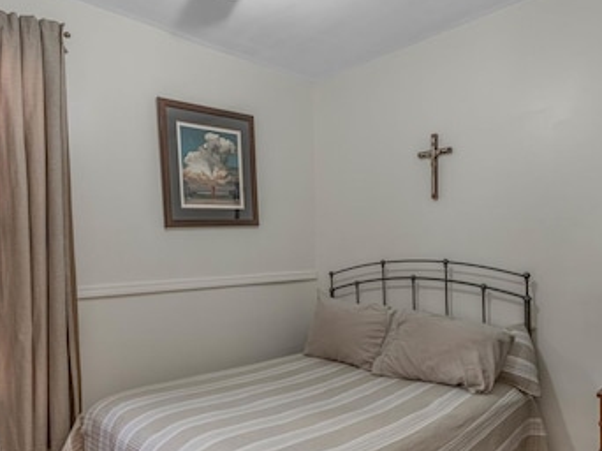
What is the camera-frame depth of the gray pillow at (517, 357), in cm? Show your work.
Edges: (520, 325), (528, 396)
Actual size parallel to the image plane ≈ 35.6 cm
Size in the image = √((528 − 520)² + (396 − 325)²) = 71 px
Focal length ≈ 480 px
Distance = focal length × actual size / size in the image = 480 × 35.6 / 71 = 240.7 cm
